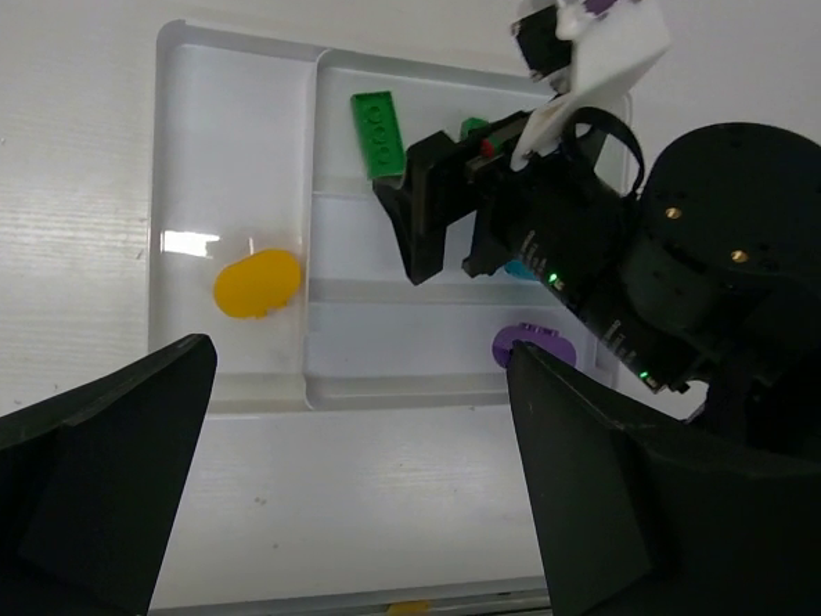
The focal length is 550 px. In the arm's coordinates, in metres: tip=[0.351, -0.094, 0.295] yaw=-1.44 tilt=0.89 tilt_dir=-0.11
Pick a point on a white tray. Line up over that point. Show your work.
White tray: pixel (256, 148)
Spot straight below the gripper: (272, 301)
Offset right in the image ≈ -0.009 m
Offset up in the image ≈ 0.115 m
Image right, in the arm's axes = (cos(yaw), sin(yaw)) = (cos(-1.44), sin(-1.44)) = (0.130, -0.991)
Image up, in the arm's axes = (-sin(yaw), cos(yaw)) = (0.991, 0.130)
Move = offset right × image right + offset up × image up = -0.009 × (0.130, -0.991) + 0.115 × (0.991, 0.130) = (0.113, 0.024) m
Goal = tip + move = (0.351, -0.094) + (0.113, 0.024) = (0.464, -0.070) m
Distance to move = √(0.113² + 0.024²) = 0.116 m
Already lined up (within 0.02 m)? 0.116 ≥ 0.02, so no
